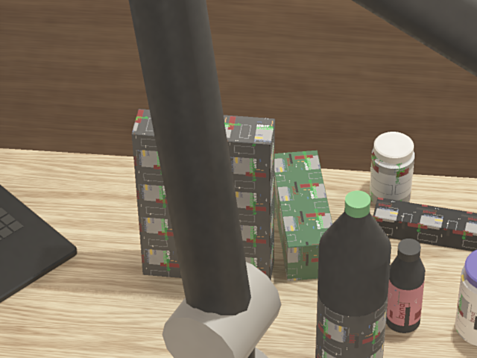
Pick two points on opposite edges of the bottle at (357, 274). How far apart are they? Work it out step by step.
Actual size: about 8.5 cm
Edge pixels: (318, 273), (388, 276)
Size in the image = sqrt((388 - 318)^2 + (276 - 273)^2) = 70 px
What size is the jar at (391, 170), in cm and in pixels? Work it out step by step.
Actual size: about 9.6 cm
Edge pixels: (390, 198), (394, 132)
Size in the image = sqrt((394 - 390)^2 + (198 - 132)^2) = 66 px
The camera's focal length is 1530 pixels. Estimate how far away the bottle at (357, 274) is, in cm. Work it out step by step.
Distance from the camera = focal length * actual size / size in the image = 1530 * 8.5 / 70 = 185.8 cm
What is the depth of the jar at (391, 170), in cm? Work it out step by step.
Distance from the camera = focal length * actual size / size in the image = 1530 * 9.6 / 66 = 222.5 cm
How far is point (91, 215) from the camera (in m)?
2.234
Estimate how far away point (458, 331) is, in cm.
204.3
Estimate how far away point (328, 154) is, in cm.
268.2
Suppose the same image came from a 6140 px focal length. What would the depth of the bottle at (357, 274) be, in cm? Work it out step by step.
Distance from the camera = focal length * actual size / size in the image = 6140 * 8.5 / 70 = 745.6 cm
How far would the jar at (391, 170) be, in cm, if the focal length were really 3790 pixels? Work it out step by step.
Distance from the camera = focal length * actual size / size in the image = 3790 * 9.6 / 66 = 551.3 cm
